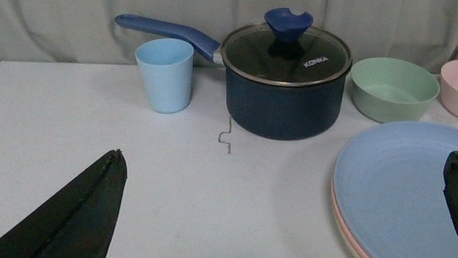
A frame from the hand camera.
### How long is the light blue cup at its longest point? A rough figure will do.
4 inches

### If I'm looking through this camera, how far away is the light blue cup? A rough figure will do.
21 inches

### With the gripper opened to 1 inch, will the light blue cup fit between the fingers? Return a boolean.
false

### what is distance between the light blue plate near [389, 178] and the light blue cup near [164, 92]
A rough figure will do.
12 inches

